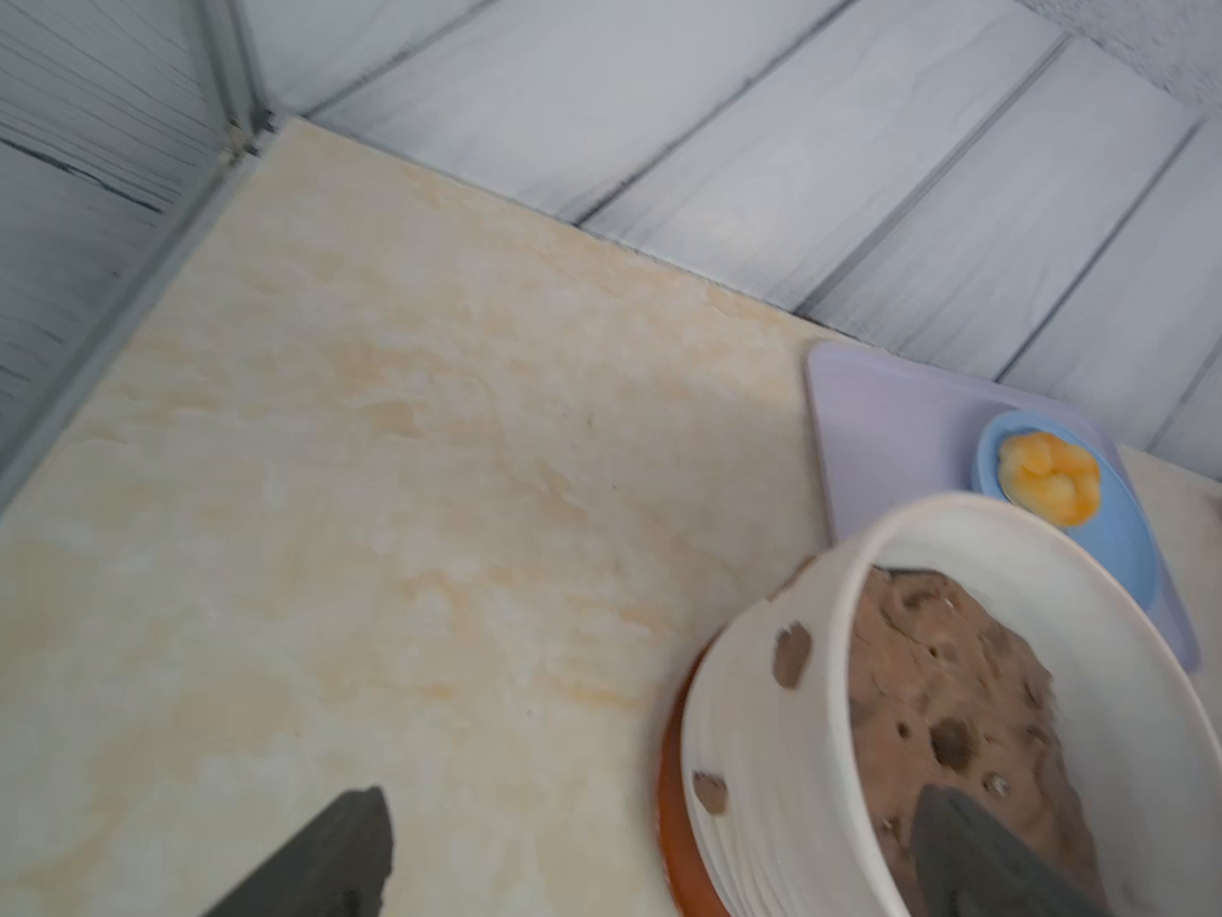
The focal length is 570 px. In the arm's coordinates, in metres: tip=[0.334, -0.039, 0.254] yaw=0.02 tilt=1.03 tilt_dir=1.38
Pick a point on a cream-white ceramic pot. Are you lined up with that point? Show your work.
Cream-white ceramic pot: at (787, 849)
Going straight down, the gripper lands at: (474, 815)
Gap right in the picture ≈ 0.099 m
Gap up in the picture ≈ -0.012 m
Picture right, in the arm's axes = (cos(yaw), sin(yaw)) = (cos(0.02), sin(0.02)) = (1.000, 0.020)
Picture up, in the arm's axes = (-sin(yaw), cos(yaw)) = (-0.020, 1.000)
Move = gap right * picture right + gap up * picture up = 0.099 * (1.000, 0.020) + (-0.012) * (-0.020, 1.000) = (0.099, -0.010) m
Goal = tip + move = (0.334, -0.039) + (0.099, -0.010) = (0.433, -0.049) m
Distance to move = sqrt(0.099^2 + (-0.010)^2) = 0.100 m
Lined up (within 0.02 m)? 0.100 >= 0.02, so no
